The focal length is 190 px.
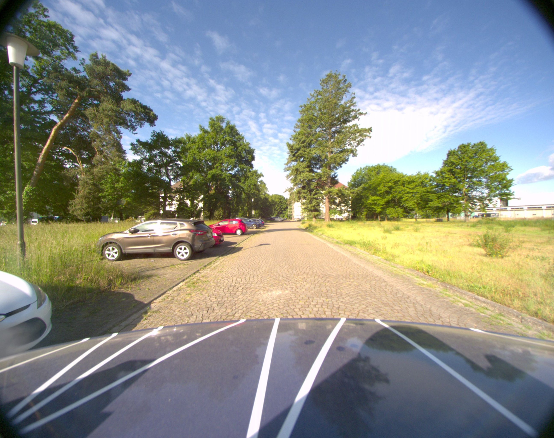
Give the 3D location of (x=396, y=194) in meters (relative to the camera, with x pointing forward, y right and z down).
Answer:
(39.26, 23.87, -5.28)

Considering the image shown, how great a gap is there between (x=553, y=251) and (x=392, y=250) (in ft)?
19.9

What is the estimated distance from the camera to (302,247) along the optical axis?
34.0ft

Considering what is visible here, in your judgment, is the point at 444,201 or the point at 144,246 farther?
the point at 444,201

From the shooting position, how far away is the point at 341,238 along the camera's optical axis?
43.9 ft

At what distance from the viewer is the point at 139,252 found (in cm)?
719

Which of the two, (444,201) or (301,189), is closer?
(444,201)

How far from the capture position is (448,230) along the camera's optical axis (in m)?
17.8

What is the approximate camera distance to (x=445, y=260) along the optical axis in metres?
6.68

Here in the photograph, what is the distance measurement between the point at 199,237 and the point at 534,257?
485 inches

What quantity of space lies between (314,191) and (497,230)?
25.8 m

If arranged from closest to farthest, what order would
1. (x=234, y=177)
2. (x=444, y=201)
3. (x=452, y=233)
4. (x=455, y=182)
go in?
(x=452, y=233), (x=455, y=182), (x=444, y=201), (x=234, y=177)

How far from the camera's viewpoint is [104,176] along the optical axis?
23.3 meters

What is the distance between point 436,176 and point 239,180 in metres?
45.7

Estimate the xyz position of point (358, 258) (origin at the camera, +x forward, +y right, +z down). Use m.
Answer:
(7.90, 3.28, 1.52)

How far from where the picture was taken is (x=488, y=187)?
2426cm

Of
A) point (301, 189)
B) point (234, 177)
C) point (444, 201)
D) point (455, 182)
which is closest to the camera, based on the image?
point (455, 182)

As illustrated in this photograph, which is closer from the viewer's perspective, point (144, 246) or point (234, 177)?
point (144, 246)

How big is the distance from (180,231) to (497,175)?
35.1 meters

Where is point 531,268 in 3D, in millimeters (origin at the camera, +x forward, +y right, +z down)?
(5535, 7207, 1336)

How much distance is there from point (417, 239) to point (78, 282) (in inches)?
630

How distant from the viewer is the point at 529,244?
10241 millimetres

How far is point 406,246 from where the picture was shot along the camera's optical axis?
10.0m
